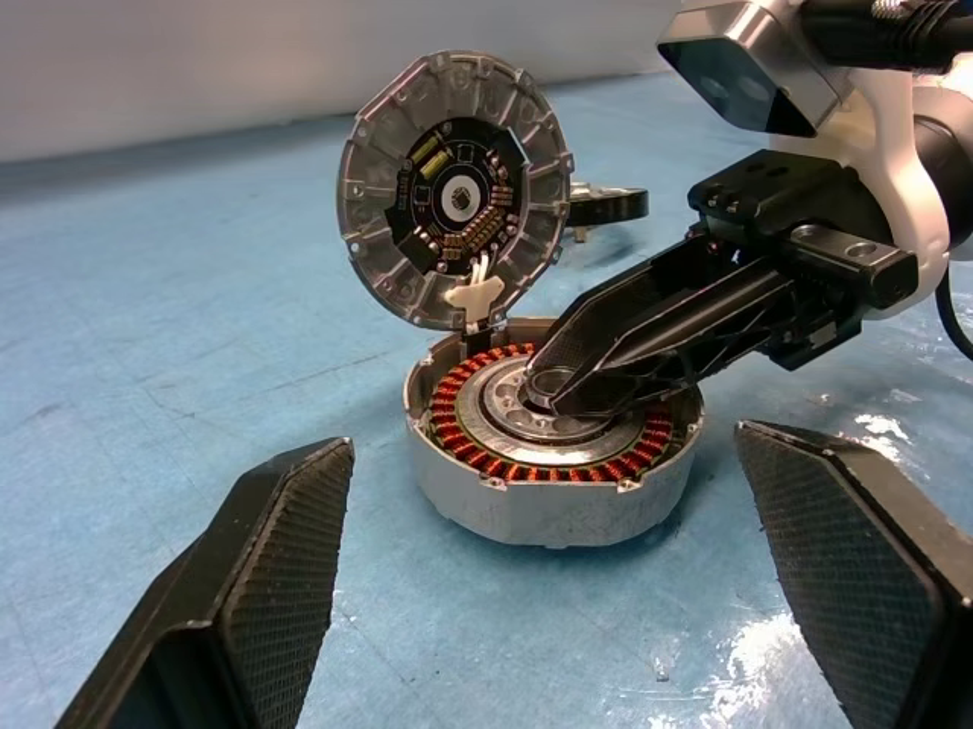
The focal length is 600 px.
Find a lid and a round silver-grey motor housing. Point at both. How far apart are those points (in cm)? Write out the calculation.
Lid: at (458, 166), depth ≈ 19.9 cm
Round silver-grey motor housing: at (555, 515), depth ≈ 16.0 cm
Offset across the image ≈ 11.1 cm
Depth offset = 19.9 - 16.0 = 3.9 cm
Distance = √(offset across the image² + depth offset²) = √(11.1² + 3.9²) = 11.8 cm
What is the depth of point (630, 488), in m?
0.158
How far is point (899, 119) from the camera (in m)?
0.153
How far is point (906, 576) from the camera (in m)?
0.064
